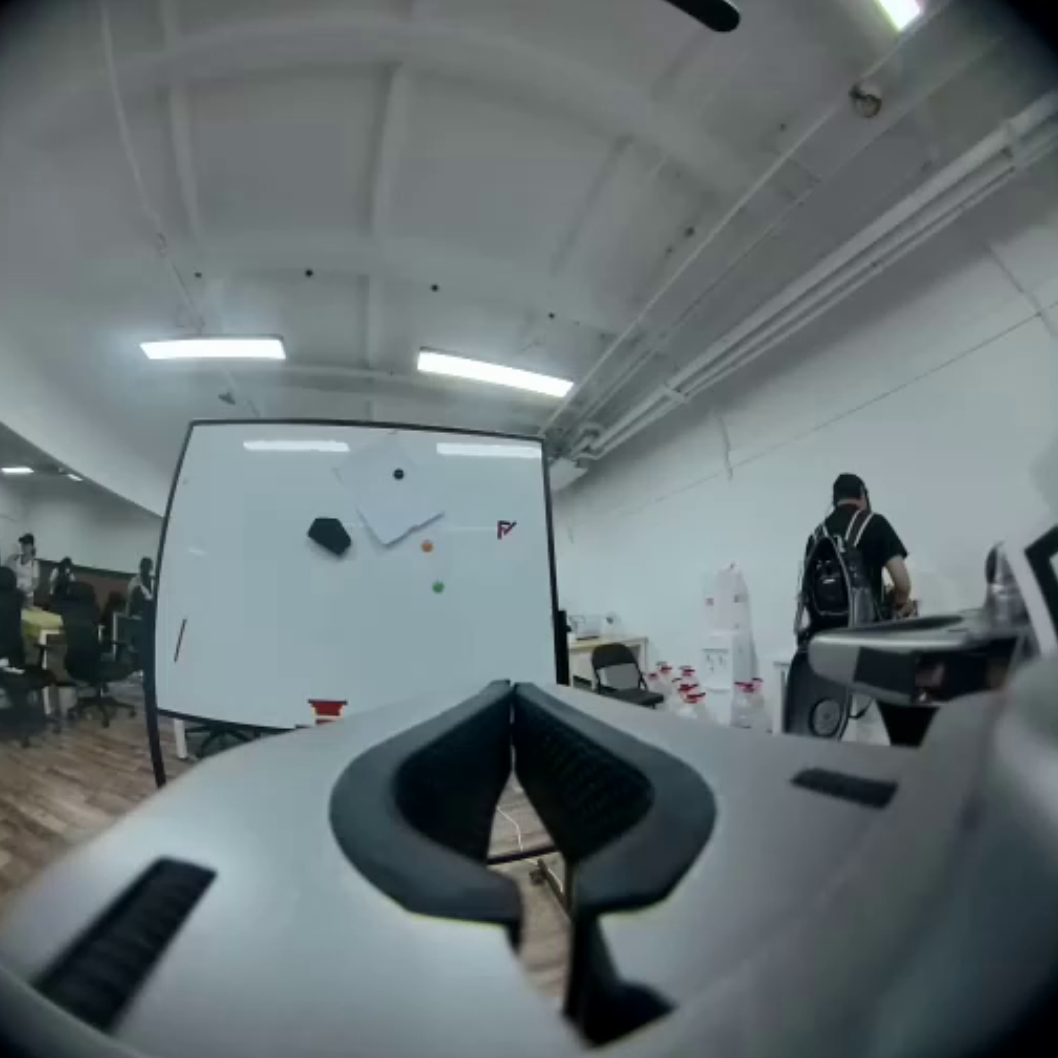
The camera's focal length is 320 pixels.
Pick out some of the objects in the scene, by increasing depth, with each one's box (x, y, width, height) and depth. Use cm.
- black pentagon: [309, 519, 42, 37], 79.3 cm
- whiteboard: [155, 422, 401, 306], 82.6 cm
- white paper sheet: [336, 437, 109, 109], 90.1 cm
- ceiling light: [418, 351, 155, 46], 219.2 cm
- black office chair: [590, 642, 73, 65], 377.4 cm

